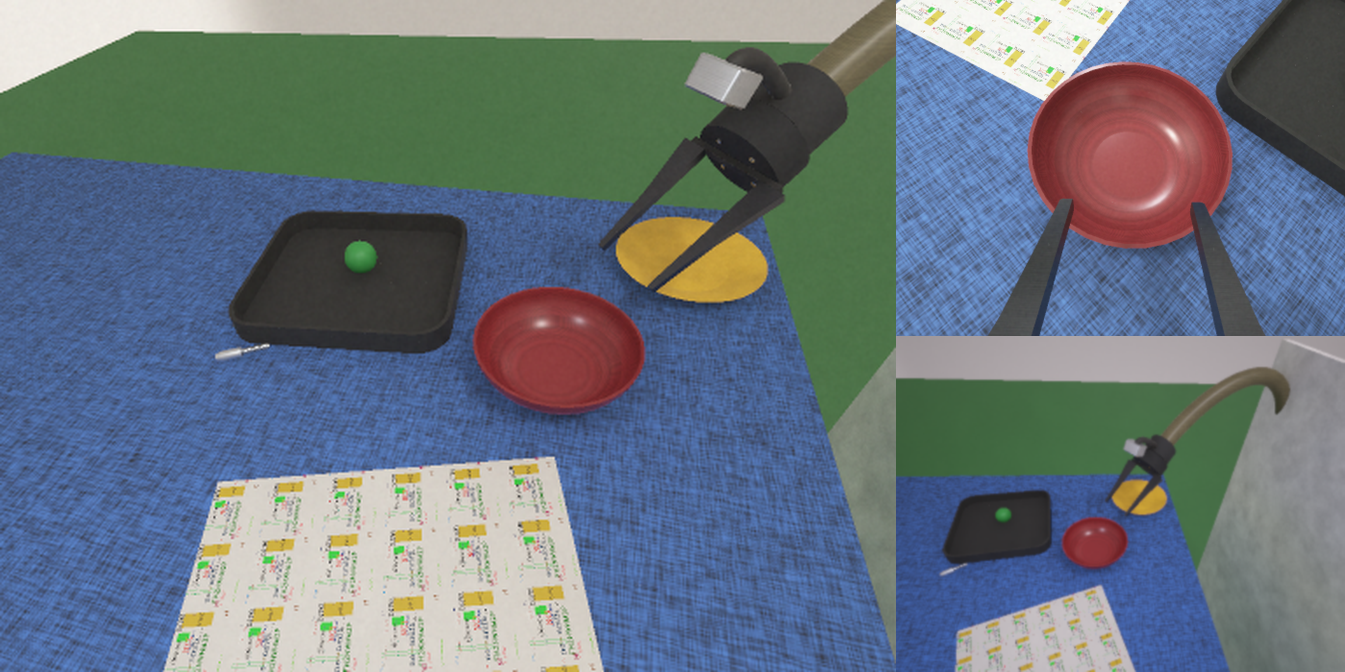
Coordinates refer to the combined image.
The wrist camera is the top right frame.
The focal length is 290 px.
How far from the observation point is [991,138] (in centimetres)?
27.1

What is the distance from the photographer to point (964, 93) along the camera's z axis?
0.942 ft

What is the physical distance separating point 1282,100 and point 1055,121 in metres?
0.237

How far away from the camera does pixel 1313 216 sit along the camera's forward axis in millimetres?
261

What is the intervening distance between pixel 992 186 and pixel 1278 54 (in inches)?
13.18

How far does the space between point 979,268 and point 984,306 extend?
1.13 inches

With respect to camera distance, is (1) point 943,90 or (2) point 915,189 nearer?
(2) point 915,189

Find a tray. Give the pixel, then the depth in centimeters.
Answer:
[1312, 84], 31.3 centimeters

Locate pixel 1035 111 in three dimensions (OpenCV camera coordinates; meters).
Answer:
(-0.082, -0.055, 0.284)

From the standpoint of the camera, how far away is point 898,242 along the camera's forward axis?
23.4 centimetres

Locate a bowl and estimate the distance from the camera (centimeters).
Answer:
(1130,154), 26.9 centimeters

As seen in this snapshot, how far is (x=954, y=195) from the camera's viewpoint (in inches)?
9.85

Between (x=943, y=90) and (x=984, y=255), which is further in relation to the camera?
(x=943, y=90)

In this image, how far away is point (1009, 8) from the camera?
13.01 inches

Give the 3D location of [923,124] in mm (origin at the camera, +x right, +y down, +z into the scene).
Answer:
(-182, -40, 273)

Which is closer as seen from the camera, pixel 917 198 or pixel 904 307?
pixel 904 307

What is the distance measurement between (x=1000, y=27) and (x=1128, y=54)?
142 millimetres

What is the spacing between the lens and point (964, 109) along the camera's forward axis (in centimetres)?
28.1

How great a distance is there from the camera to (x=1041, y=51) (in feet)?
1.020
